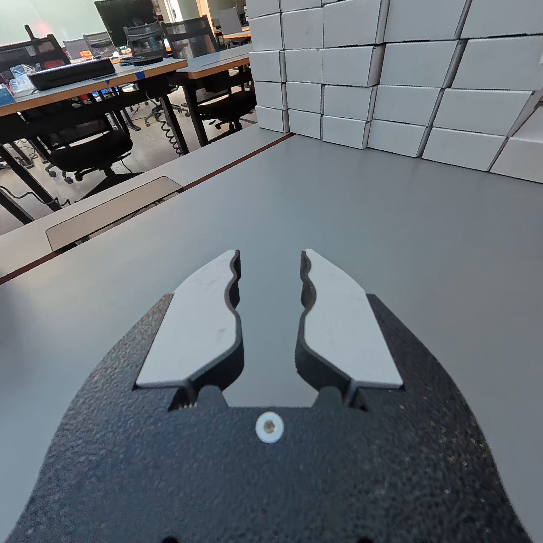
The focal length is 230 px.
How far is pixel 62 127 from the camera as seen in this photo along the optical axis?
4.117 ft

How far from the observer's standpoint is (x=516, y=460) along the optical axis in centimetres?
15.5

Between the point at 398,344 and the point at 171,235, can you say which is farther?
the point at 171,235

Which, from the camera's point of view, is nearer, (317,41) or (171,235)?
(171,235)

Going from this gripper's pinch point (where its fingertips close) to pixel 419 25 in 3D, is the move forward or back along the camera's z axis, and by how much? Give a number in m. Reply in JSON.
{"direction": "forward", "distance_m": 0.191}

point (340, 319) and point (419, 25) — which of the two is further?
point (419, 25)

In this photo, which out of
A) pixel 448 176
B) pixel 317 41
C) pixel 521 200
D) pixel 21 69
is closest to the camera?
pixel 521 200

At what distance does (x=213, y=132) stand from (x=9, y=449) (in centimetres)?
296.5

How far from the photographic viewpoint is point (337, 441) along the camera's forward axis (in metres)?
0.047

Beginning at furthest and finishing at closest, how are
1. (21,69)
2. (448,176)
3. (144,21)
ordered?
(144,21) → (21,69) → (448,176)

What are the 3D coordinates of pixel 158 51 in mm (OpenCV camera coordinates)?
(-1458, -2834, 2933)

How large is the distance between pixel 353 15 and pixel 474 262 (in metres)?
0.429

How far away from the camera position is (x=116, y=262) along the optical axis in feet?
1.144

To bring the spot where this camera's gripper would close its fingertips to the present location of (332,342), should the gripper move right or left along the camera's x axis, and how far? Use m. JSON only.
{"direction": "right", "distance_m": 0.020}

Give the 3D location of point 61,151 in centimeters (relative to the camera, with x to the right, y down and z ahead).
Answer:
(-143.0, -81.6, 155.3)

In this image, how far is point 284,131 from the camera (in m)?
0.613

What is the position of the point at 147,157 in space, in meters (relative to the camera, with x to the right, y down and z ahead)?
(-1.424, -1.316, 2.621)

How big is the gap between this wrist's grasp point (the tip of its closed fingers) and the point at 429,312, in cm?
19.3

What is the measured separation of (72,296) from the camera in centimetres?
31.3

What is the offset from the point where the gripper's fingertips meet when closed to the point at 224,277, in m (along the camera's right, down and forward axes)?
(-0.021, 0.014, -0.042)

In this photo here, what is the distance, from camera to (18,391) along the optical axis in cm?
23.3

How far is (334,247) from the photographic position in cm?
31.2

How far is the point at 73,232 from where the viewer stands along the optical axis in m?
0.422

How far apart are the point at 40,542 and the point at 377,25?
0.569m

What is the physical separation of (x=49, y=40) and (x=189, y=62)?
866mm

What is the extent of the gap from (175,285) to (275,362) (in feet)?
0.557

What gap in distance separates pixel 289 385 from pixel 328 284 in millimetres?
145
